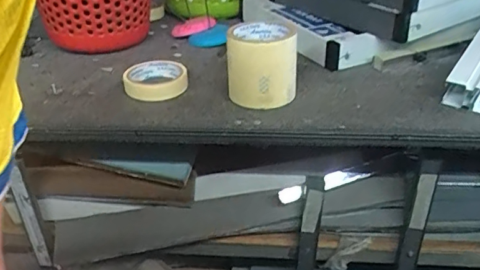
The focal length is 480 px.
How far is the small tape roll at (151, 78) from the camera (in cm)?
71.1
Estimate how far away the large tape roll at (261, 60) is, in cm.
63.5
